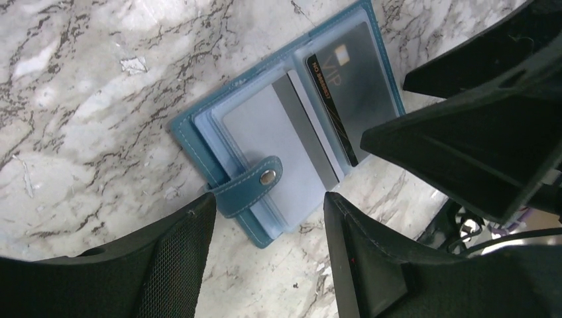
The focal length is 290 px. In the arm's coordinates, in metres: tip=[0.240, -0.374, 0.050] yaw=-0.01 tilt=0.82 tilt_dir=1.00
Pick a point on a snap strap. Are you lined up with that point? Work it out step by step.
Snap strap: pixel (255, 185)
Where the gripper would land if lowered vertically: (259, 191)
Offset right in the image ≈ -0.002 m
Offset up in the image ≈ 0.004 m
Image right, in the arm's axes = (cos(yaw), sin(yaw)) = (cos(-0.01), sin(-0.01)) = (1.000, -0.010)
Image up, in the arm's axes = (-sin(yaw), cos(yaw)) = (0.010, 1.000)
Move = offset right · image right + offset up · image up = -0.002 · (1.000, -0.010) + 0.004 · (0.010, 1.000) = (-0.002, 0.004) m
New position = tip + move = (0.240, -0.374) + (-0.002, 0.004) = (0.238, -0.370) m
Distance to move = √((-0.002)² + 0.004²) = 0.004 m
Lined up (within 0.02 m)? 0.004 < 0.02, so yes
